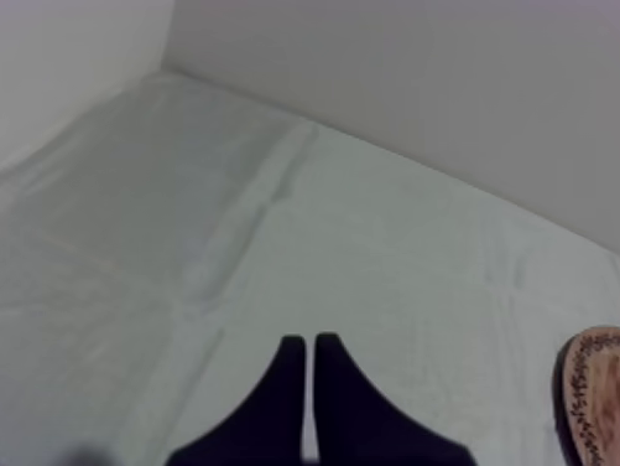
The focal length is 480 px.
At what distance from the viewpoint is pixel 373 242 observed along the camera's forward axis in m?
0.493

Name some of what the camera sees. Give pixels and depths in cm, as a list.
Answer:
- cloth [131, 248]: 38.7 cm

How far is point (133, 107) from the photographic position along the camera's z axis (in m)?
0.567

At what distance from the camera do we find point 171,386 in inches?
11.80

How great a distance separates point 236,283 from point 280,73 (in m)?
0.371

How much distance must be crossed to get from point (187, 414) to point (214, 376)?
0.123ft

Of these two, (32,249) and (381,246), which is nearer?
(32,249)

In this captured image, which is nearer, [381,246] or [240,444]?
[240,444]

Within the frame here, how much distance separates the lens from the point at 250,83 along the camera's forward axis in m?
0.663

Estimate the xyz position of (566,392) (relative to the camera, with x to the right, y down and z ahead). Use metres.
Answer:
(0.242, 0.149, 0.387)

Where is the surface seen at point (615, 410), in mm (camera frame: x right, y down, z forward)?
(308, 177, 384)

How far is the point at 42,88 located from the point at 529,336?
0.574 metres

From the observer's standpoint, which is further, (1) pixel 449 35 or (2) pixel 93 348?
(1) pixel 449 35

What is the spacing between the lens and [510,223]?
622mm

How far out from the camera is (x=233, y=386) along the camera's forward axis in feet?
1.027

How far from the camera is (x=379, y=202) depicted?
55.4cm

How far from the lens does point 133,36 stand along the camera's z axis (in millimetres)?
570

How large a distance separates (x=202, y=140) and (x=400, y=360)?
338 millimetres
